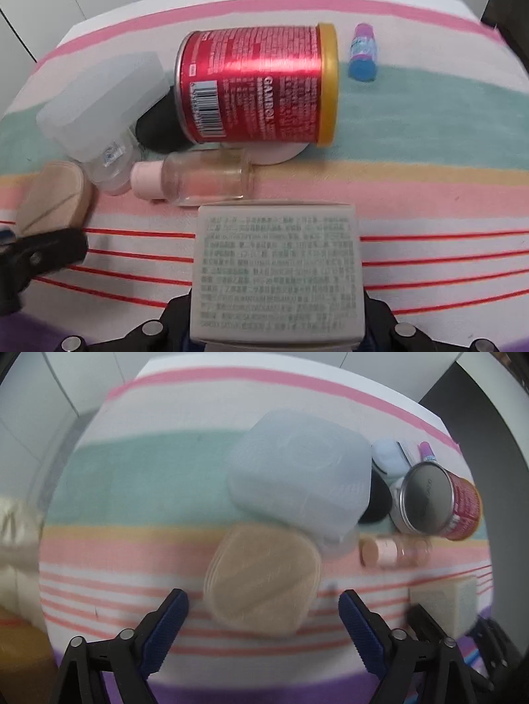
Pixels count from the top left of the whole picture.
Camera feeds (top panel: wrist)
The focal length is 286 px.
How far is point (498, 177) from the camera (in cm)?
14.1
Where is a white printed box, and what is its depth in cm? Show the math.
Position in the image: (278, 270)
Edges: (191, 273), (361, 277)
Apparent size = √((361 − 191)² + (277 − 273)²) = 170 px
Actual size ≈ 5.0 cm
Depth = focal length × actual size ÷ apparent size = 286 × 5.0 ÷ 170 = 8.4 cm
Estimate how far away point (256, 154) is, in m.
0.145
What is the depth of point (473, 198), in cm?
13.7
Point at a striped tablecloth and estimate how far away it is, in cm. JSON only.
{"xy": [458, 197], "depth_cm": 13.8}
